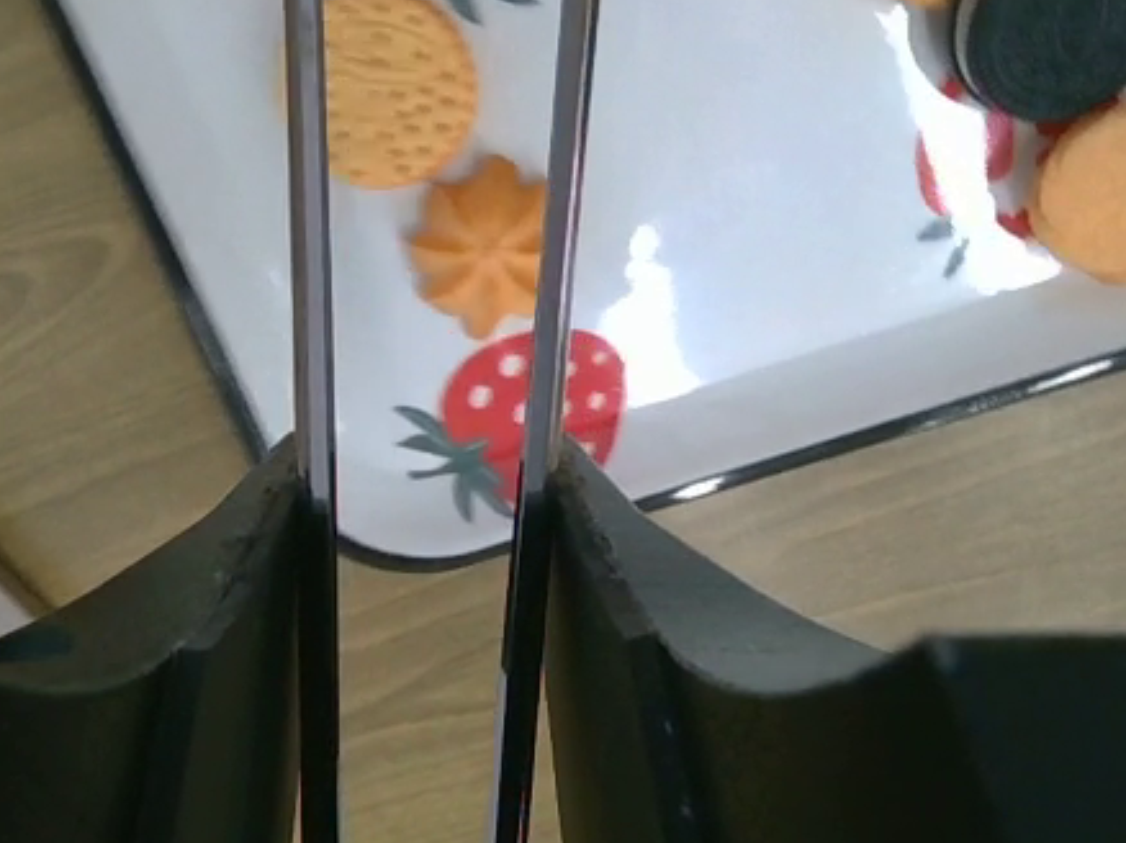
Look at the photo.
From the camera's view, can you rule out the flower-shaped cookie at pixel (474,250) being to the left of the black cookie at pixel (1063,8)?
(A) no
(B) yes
(A)

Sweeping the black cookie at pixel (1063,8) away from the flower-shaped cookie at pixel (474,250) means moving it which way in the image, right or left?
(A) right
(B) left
(A)

